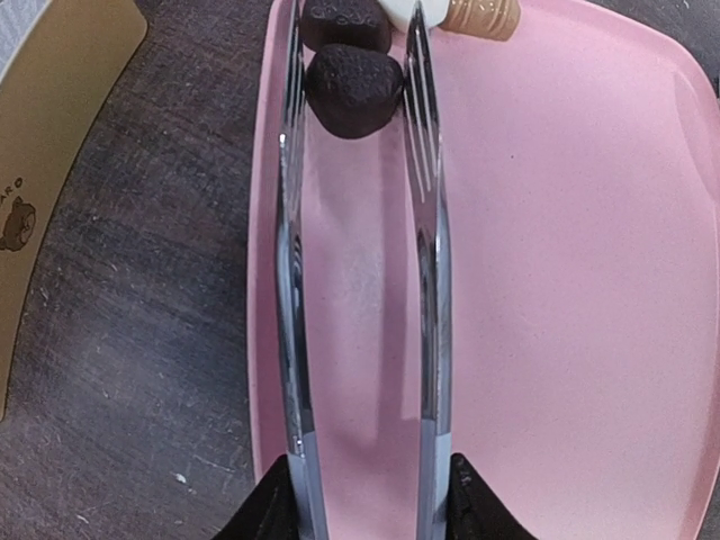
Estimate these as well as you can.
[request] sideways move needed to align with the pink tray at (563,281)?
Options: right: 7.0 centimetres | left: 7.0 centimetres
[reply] right: 7.0 centimetres
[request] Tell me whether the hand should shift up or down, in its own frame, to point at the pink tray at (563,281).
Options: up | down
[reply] up
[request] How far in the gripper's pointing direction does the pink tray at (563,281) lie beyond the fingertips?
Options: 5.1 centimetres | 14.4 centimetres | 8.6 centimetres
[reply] 5.1 centimetres
